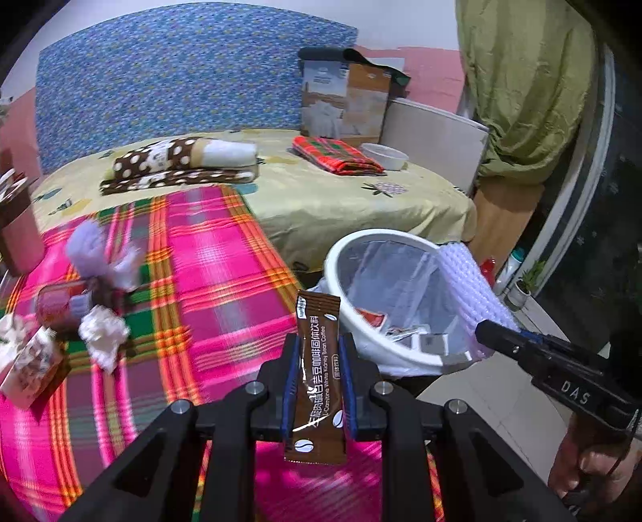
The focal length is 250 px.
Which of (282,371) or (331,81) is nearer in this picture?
(282,371)

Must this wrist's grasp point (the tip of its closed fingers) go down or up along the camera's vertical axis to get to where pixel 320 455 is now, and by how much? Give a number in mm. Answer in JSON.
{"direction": "down", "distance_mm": 34}

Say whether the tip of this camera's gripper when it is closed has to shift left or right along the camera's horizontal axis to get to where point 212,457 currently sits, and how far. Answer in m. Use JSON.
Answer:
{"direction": "left", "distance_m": 0.027}

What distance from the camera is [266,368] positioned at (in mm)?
92

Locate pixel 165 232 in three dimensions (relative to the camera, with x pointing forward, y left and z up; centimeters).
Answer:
(29.7, 21.5, 6.2)

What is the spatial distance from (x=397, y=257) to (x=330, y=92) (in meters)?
1.051

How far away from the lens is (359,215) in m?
0.643

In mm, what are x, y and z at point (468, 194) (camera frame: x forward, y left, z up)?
(929, -681, 371)

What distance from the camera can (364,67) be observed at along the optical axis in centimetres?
83.4

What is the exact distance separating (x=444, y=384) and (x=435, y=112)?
1191 mm

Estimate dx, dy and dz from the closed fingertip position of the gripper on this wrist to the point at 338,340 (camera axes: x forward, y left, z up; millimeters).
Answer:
(-7, -11, 2)

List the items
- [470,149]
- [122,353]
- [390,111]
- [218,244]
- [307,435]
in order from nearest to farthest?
[307,435]
[122,353]
[218,244]
[470,149]
[390,111]

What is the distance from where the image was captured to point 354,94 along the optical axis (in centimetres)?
93.5

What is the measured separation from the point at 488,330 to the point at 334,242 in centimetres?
52.5

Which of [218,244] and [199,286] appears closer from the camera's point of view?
[199,286]

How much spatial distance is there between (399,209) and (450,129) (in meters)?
0.619

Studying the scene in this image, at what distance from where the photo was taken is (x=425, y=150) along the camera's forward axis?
1.055 metres

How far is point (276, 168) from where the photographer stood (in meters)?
0.770

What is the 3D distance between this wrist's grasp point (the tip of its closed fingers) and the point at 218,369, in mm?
101

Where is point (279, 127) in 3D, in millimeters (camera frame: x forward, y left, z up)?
(1288, 229, 904)

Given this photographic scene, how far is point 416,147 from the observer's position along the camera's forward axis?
3.601ft

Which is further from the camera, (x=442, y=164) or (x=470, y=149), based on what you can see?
(x=442, y=164)

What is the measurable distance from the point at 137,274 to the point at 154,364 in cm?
11.1

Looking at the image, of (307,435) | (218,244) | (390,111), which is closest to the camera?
(307,435)

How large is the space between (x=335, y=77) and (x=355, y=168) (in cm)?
57.0

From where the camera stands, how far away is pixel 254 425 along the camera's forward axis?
6.6 centimetres

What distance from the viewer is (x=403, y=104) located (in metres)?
1.050
